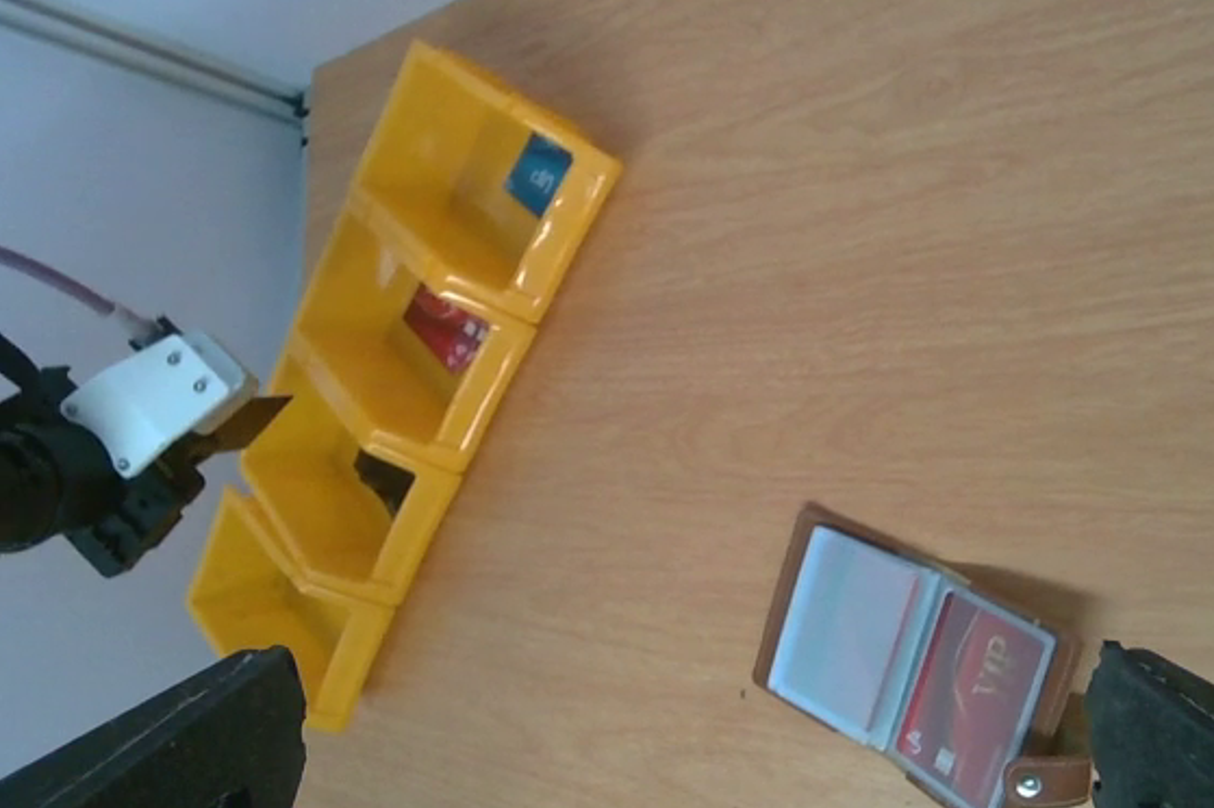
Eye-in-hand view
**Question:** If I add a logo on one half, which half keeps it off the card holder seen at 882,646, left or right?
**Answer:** left

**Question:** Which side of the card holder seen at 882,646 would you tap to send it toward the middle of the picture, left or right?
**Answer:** right

